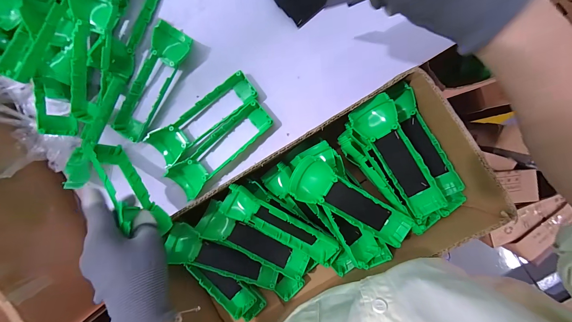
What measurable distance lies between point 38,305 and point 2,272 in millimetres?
56

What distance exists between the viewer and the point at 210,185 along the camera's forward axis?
0.349 meters

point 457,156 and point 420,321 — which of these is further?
point 457,156

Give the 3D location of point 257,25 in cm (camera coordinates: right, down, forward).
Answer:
(-3.9, -18.1, 32.6)

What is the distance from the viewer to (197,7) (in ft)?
1.087

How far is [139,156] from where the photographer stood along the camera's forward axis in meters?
0.361

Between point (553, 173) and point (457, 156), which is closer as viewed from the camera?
point (553, 173)

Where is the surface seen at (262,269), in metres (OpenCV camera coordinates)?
(-0.035, 0.160, 0.360)

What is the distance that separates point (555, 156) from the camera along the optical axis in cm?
21.4

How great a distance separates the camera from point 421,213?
0.315 m

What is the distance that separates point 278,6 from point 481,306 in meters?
0.371

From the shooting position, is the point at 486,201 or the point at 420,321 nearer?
the point at 420,321

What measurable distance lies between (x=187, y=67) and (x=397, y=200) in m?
0.337

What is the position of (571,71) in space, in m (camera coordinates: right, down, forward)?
(0.201, -0.063, 0.172)

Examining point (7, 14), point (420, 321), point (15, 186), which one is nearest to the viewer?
point (420, 321)

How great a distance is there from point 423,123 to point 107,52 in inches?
16.03

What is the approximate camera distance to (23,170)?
337 mm

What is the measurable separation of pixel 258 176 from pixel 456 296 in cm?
25.7

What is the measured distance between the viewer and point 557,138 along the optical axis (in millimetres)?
202

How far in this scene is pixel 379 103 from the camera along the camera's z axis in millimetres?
285

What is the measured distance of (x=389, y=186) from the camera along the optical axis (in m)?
0.313

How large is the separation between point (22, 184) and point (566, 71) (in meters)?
0.592

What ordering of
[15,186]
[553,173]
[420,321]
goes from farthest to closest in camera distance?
[15,186]
[553,173]
[420,321]
